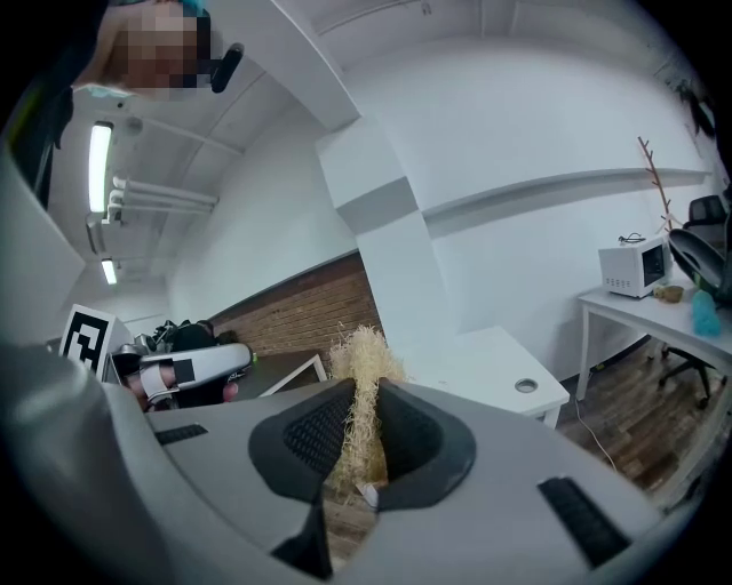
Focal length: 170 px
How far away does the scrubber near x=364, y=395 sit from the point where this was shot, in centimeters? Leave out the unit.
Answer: 10.0
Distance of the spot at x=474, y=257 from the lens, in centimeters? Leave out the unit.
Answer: 92.3
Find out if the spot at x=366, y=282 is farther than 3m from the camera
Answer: No.
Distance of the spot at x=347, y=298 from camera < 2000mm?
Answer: Yes.
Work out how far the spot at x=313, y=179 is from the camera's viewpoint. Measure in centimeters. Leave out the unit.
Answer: 111.0
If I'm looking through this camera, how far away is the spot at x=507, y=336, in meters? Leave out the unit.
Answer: 0.627
